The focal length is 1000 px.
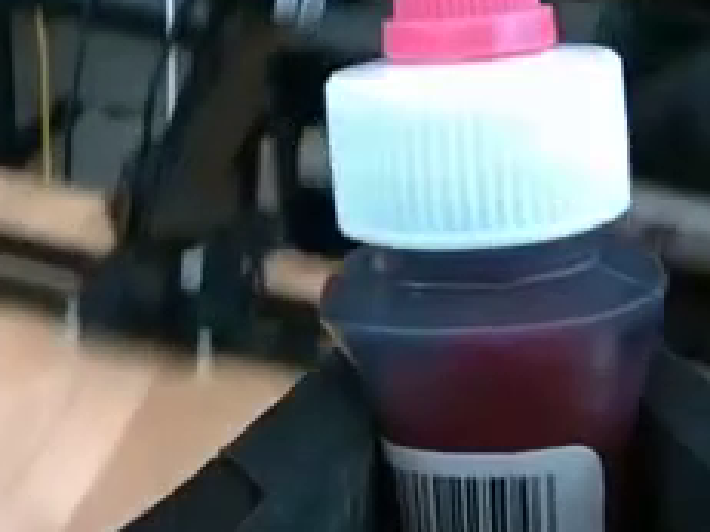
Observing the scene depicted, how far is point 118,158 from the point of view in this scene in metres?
2.77

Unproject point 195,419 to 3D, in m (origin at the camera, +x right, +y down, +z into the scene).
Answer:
(-0.116, 0.112, 0.742)

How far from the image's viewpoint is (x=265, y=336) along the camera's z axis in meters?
0.80

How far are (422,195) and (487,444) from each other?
22 millimetres

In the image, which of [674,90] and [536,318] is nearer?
[536,318]

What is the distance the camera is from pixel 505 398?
3.33 inches

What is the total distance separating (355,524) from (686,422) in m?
0.03

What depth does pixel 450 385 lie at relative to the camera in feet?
0.28

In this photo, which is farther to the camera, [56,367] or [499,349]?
[56,367]

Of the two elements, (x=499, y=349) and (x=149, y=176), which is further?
(x=149, y=176)

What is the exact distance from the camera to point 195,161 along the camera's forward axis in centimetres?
64.9

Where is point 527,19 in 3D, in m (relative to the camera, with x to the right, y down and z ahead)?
(0.014, -0.021, 0.082)

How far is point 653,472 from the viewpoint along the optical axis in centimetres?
8.3

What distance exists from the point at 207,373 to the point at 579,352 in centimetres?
71.6

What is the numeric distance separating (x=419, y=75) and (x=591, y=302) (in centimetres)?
2.4

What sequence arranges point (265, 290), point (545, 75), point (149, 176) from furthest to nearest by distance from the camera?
1. point (265, 290)
2. point (149, 176)
3. point (545, 75)

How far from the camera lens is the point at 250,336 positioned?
2.624ft

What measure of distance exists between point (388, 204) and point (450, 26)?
1.6cm

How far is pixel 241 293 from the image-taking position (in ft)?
2.69

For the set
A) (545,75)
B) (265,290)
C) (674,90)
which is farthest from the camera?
(265,290)

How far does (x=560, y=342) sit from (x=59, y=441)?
670 mm

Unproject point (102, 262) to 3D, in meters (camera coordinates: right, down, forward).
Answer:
(-0.198, -0.003, 0.798)

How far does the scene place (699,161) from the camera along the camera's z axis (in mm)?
187
